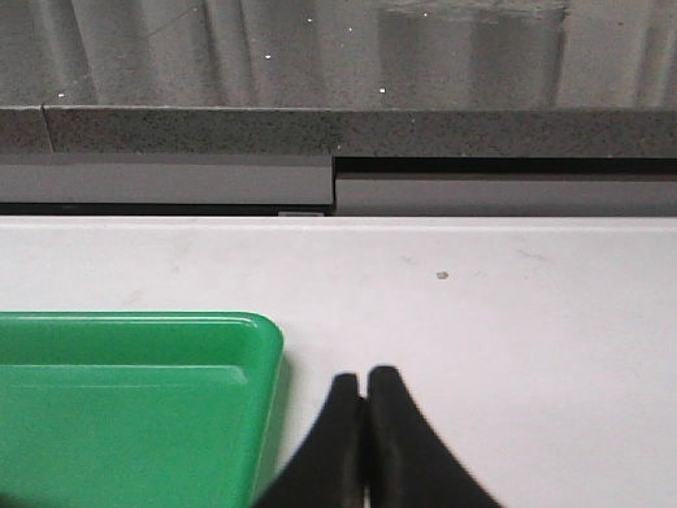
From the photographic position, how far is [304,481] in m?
0.078

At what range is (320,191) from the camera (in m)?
0.553

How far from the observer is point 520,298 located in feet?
1.460

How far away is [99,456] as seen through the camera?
0.333 meters

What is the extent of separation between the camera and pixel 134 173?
1.804 ft

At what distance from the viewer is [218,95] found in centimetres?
53.3

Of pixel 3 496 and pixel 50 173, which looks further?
pixel 50 173

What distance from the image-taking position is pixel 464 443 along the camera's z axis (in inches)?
13.14

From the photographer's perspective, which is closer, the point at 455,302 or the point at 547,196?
the point at 455,302

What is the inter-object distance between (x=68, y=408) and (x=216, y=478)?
103 mm

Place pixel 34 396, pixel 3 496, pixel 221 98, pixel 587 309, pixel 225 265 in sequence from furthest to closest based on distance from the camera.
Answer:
pixel 221 98, pixel 225 265, pixel 587 309, pixel 34 396, pixel 3 496

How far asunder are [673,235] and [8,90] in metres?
0.565

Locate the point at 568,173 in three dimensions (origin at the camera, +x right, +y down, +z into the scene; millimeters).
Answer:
(193, -68, 533)

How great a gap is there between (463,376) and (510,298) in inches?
3.62

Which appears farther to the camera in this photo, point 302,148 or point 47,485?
point 302,148

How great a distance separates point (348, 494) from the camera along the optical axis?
0.248 feet

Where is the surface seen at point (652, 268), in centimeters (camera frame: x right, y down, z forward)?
(23.5, 1.1, 47.4)

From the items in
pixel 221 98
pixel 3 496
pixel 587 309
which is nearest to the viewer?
pixel 3 496

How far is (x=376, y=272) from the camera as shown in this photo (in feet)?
1.566

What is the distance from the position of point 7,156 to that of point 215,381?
300 mm

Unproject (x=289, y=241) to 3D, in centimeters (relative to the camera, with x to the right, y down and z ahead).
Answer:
(-4.0, -1.1, 52.1)

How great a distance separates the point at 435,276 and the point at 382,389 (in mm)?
374

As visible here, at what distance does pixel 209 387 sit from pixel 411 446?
0.306 metres
